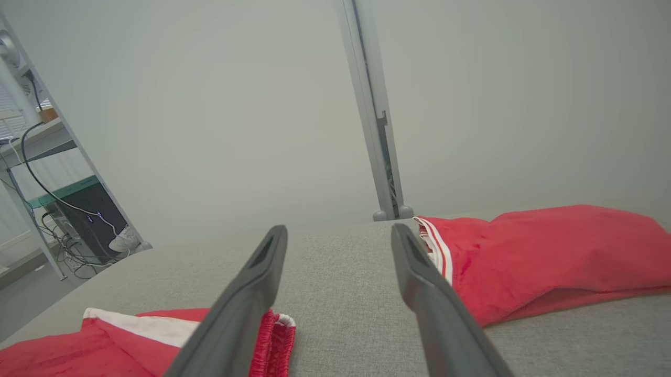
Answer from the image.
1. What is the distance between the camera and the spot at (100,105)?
815 millimeters
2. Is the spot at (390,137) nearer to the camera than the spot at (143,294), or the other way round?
The spot at (143,294)
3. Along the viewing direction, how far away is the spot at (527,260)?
217 millimeters
